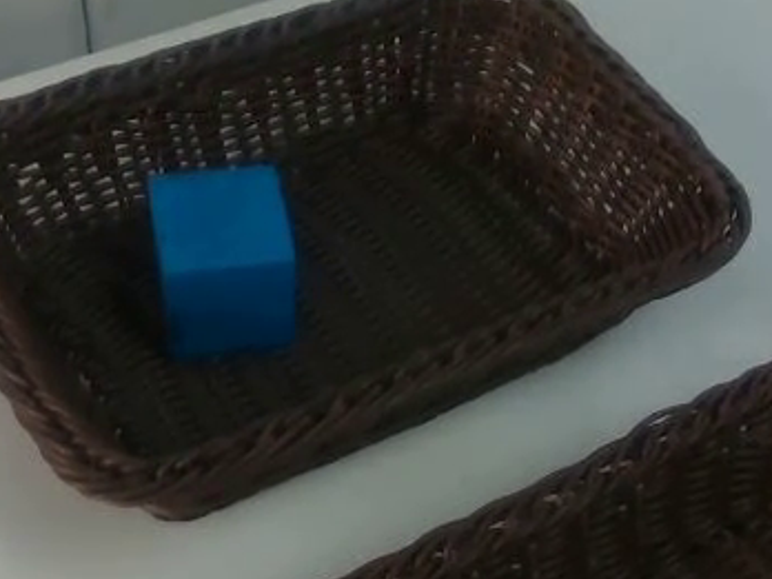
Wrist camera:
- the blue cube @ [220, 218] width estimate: 4.9 cm.
